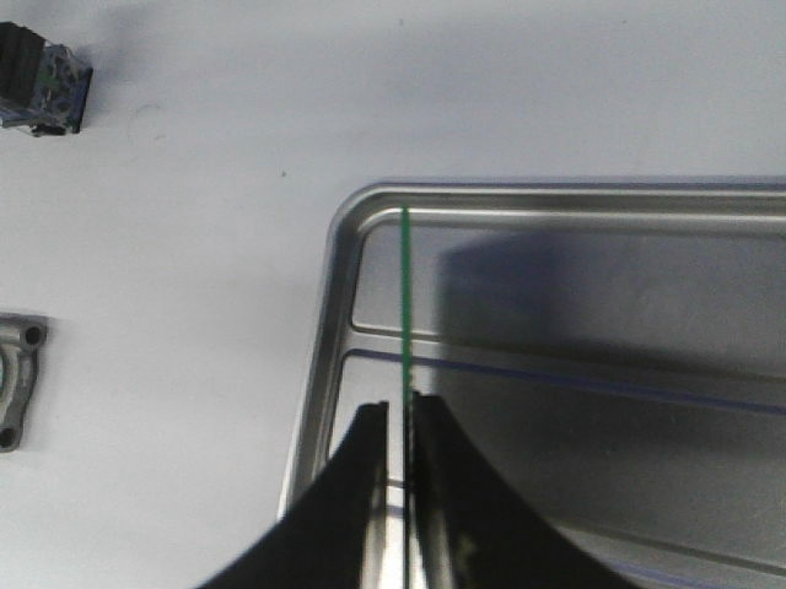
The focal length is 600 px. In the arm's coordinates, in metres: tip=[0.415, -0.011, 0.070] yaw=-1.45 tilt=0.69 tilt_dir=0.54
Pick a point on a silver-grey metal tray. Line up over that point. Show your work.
Silver-grey metal tray: at (598, 331)
Where the gripper would land: (476, 444)
Offset right in the image ≈ 0.036 m
Offset up in the image ≈ 0.030 m
Image right, in the arm's axes = (cos(yaw), sin(yaw)) = (cos(-1.45), sin(-1.45)) = (0.121, -0.993)
Image up, in the arm's axes = (-sin(yaw), cos(yaw)) = (0.993, 0.121)
Move = offset right * image right + offset up * image up = 0.036 * (0.121, -0.993) + 0.030 * (0.993, 0.121) = (0.034, -0.032) m
Target = tip + move = (0.415, -0.011) + (0.034, -0.032) = (0.449, -0.043) m
Length of the move = sqrt(0.034^2 + (-0.032)^2) = 0.047 m
Lined up to begin with (within 0.02 m)? 0.047 >= 0.02, so no
